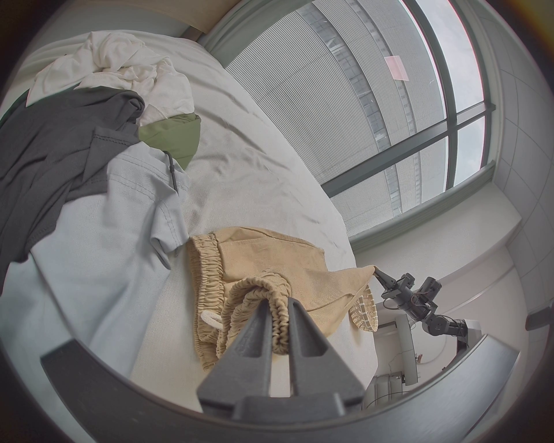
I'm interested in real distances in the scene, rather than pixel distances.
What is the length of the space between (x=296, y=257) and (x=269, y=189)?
0.196m

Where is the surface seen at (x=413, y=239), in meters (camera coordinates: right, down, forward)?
(1.774, 0.227, 1.491)

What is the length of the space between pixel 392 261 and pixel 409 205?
28.85 inches

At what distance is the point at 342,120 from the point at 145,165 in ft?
4.273

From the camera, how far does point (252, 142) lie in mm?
436

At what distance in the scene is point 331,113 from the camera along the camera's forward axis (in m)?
0.942

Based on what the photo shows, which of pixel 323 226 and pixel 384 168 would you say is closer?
pixel 323 226

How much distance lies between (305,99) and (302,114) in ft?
0.366

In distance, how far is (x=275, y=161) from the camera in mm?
517

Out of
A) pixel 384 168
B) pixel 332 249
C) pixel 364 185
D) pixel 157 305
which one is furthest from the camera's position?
pixel 364 185

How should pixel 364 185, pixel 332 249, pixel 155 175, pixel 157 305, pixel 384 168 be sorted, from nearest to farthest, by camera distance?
pixel 157 305, pixel 155 175, pixel 332 249, pixel 384 168, pixel 364 185

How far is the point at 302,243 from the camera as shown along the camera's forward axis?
0.397 metres

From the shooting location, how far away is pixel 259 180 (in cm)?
38.2

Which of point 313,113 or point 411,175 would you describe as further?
point 411,175

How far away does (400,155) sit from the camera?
1010 millimetres

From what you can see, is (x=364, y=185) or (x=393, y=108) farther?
(x=364, y=185)

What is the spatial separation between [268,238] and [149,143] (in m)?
0.236

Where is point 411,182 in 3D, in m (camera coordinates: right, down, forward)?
(1.439, -0.421, 1.218)

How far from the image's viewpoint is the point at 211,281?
0.145 meters

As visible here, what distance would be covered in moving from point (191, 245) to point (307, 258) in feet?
0.977

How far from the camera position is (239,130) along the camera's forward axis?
39.1 cm

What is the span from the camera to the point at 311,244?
18.32 inches

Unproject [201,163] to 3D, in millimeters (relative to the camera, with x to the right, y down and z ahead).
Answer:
(-135, -104, 242)
